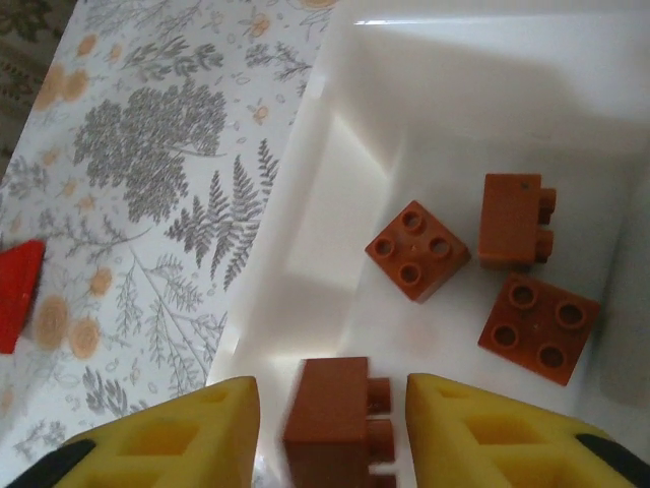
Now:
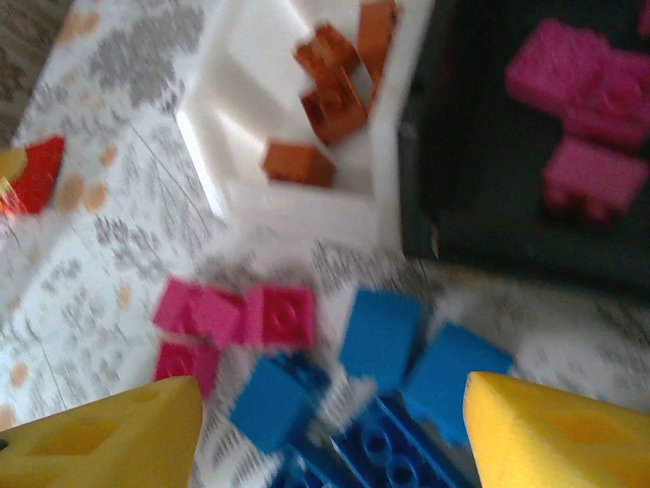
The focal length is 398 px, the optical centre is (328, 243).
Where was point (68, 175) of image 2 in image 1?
[49, 295]
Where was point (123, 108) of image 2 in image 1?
[117, 215]
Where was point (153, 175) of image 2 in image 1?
[160, 327]
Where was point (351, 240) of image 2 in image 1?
out of view
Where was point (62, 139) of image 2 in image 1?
[41, 243]
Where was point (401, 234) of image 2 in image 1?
out of view
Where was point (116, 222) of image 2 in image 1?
[112, 385]
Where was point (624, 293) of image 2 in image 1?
out of view
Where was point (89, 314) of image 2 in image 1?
out of view
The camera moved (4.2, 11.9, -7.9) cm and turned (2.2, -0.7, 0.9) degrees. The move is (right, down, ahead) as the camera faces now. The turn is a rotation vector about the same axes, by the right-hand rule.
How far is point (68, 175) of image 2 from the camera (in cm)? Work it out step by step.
Match in image 1: (49, 295)
Lens distortion: small
Corrected for the turn = (49, 295) rotated by (-2.2, 0.7, -0.9) degrees = (56, 314)
Disparity in y = 314 − 175 = 139 px
Pixels from centre = 314 − 243 = 71 px
Depth = (focal length × move down − pixels from centre × move ahead) / disparity = (398 × 11.9 − 71 × (-7.9)) / 139 = (4736.2 − (-560.9)) / 139 = 5297.1 / 139 = 38.1 cm
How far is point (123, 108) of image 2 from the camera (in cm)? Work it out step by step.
Match in image 1: (117, 215)
Lens distortion: small
Corrected for the turn = (117, 215) rotated by (-2.2, 0.7, -0.9) degrees = (123, 234)
Disparity in y = 234 − 108 = 126 px
Pixels from centre = 234 − 243 = -9 px
Depth = (focal length × move down − pixels from centre × move ahead) / disparity = (398 × 11.9 − (-9) × (-7.9)) / 126 = (4736.2 − 71.1) / 126 = 4665.1 / 126 = 37.0 cm
